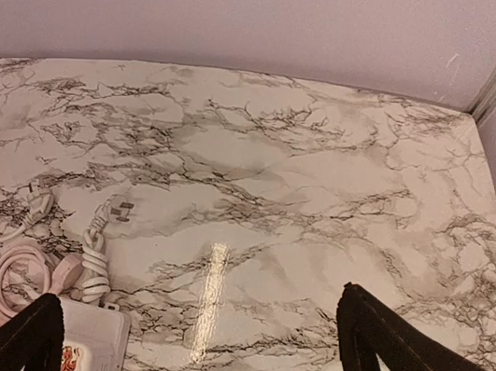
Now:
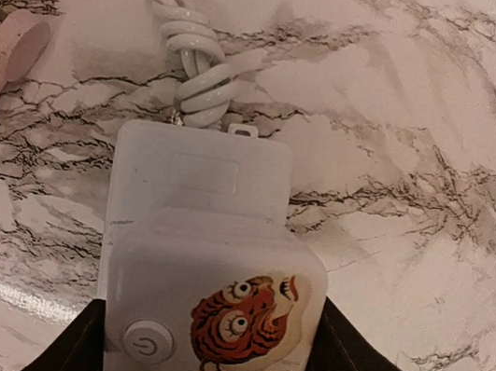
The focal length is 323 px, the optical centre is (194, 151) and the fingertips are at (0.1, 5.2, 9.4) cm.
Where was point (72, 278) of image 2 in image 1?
out of view
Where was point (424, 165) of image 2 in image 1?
[308, 321]
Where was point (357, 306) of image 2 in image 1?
out of view
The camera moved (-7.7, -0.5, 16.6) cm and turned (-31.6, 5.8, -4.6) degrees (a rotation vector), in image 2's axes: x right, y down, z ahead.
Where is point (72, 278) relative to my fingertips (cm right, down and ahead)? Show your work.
Match in image 1: out of view, so can't triangulate
Depth by eye ≈ 15.9 cm
Right of the camera ≈ -6.7 cm
Down from the camera ≈ 7.0 cm
From the fingertips = (right, down, depth) − fingertips = (-6.7, 7.0, 15.9) − (0.1, 5.2, 9.4) = (-6.8, 1.8, 6.5) cm
Between the fingers? no
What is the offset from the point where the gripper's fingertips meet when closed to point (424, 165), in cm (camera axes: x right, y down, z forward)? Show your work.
Match in image 1: (308, 321)
Lens distortion: too large to triangulate
Depth by eye ≈ 17.7 cm
Right of the camera ≈ 15.3 cm
Down from the camera ≈ 0.9 cm
From the fingertips = (right, down, depth) − fingertips = (15.3, 0.9, 17.7) − (0.1, 5.2, 9.4) = (15.2, -4.3, 8.3) cm
Between the fingers? no
